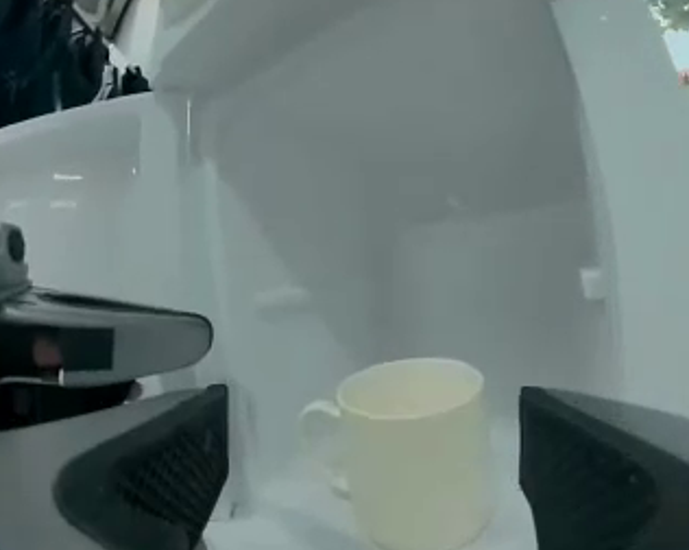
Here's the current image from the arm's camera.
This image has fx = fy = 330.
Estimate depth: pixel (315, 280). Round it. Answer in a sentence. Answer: Pixel (315, 280) has a depth from the camera of 29 centimeters.
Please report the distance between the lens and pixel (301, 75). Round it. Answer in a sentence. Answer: The z-distance from the camera to pixel (301, 75) is 18 centimeters.
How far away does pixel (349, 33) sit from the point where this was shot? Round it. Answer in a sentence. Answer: The range from the camera to pixel (349, 33) is 15 centimeters.
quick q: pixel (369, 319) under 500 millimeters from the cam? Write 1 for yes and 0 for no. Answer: 1
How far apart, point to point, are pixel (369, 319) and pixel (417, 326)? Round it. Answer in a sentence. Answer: A straight line from pixel (369, 319) to pixel (417, 326) would be 5 centimeters long.
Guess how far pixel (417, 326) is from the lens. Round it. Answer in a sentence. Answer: The range from the camera to pixel (417, 326) is 33 centimeters.
